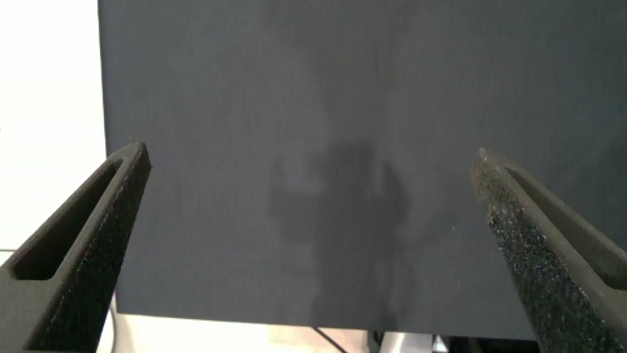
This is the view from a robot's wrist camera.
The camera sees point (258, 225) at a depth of 43.0 cm.
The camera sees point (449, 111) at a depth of 40.5 cm.
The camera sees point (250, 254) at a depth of 43.3 cm.
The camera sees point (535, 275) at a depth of 10.0 cm.
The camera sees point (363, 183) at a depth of 41.9 cm.
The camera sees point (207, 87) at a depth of 42.0 cm.
